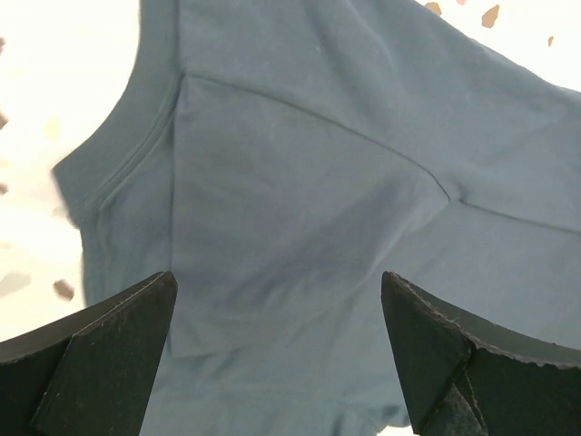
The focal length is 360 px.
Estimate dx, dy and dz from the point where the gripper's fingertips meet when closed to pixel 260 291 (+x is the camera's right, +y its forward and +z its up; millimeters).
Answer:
(-18, 109, -26)

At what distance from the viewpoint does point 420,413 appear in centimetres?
10.3

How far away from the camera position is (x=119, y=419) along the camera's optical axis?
0.099 meters

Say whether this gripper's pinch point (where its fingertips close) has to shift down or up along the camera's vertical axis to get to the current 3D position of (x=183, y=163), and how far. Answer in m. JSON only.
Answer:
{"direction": "up", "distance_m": 0.061}

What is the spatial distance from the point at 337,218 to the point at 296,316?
0.266ft

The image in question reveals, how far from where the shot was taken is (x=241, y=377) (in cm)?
26.3

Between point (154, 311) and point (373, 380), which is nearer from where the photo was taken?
point (154, 311)

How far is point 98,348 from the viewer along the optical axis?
3.51 inches

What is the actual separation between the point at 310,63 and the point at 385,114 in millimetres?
69

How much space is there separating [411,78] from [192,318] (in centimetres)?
24.0

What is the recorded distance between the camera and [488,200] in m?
0.320

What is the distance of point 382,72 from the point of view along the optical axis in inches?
10.27

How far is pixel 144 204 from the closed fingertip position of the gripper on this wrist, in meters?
0.117

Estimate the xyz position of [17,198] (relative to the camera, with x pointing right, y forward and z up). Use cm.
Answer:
(-15.6, 19.6, 1.3)

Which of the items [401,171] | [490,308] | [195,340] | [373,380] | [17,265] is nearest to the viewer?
[17,265]

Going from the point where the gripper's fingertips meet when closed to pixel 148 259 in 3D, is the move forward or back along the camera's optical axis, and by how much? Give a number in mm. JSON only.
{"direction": "forward", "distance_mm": 78}

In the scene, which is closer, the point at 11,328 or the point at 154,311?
the point at 154,311

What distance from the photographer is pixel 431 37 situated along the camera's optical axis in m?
0.270

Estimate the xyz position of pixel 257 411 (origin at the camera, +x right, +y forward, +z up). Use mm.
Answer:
(-30, 273, -148)

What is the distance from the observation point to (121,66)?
202 mm

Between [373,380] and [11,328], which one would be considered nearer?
[11,328]

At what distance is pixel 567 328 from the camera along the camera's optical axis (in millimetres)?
395

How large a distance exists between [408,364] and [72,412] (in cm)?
9.4

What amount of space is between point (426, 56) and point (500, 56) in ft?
0.256

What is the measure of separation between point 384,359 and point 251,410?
121mm

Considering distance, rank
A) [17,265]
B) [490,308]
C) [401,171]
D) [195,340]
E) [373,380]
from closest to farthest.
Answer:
[17,265] < [195,340] < [401,171] < [373,380] < [490,308]

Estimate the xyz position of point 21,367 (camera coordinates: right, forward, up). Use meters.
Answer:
(-0.050, 0.064, -0.027)
